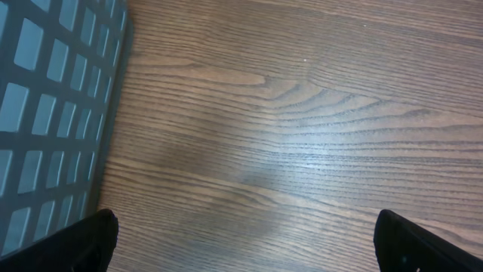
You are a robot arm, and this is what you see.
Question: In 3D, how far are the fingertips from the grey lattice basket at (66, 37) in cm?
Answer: Around 16.9 cm

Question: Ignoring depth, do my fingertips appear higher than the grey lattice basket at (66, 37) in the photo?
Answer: No

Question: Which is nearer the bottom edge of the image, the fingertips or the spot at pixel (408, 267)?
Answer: The spot at pixel (408, 267)

